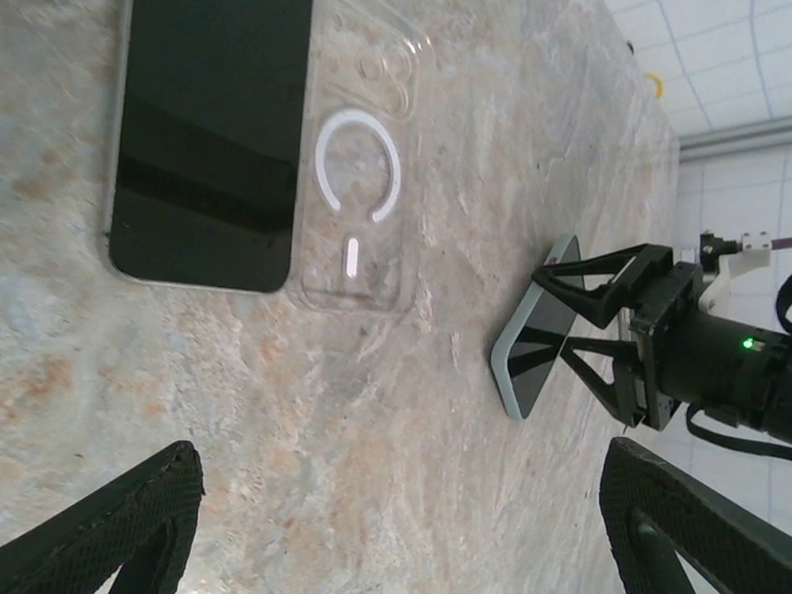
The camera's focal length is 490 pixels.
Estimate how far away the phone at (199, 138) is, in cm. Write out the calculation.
Physical span ≈ 7.1 cm
Opposite edges: (115, 131), (300, 147)
Span in pixels = √((300 − 115)² + (147 − 131)²) = 186 px
Distance = focal length × physical span / span in pixels = 490 × 7.1 / 186 = 18.7 cm
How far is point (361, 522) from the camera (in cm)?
24.6
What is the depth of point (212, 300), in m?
0.187
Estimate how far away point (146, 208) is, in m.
0.162
